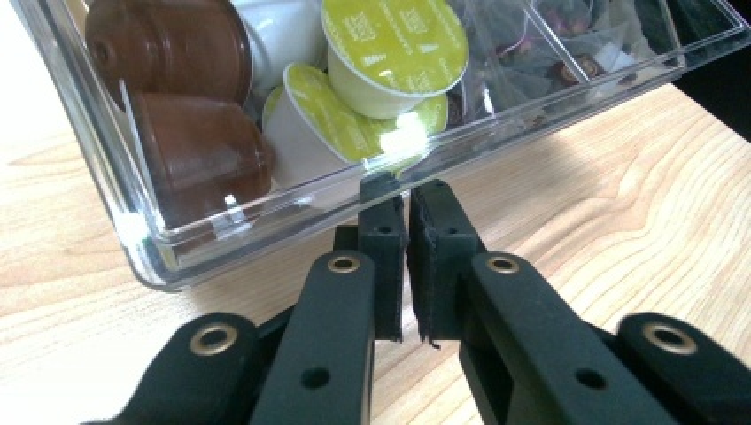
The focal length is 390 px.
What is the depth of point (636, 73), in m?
0.191
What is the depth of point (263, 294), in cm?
16.7
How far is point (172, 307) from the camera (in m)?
0.156
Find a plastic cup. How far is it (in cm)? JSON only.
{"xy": [397, 39], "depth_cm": 12.7}
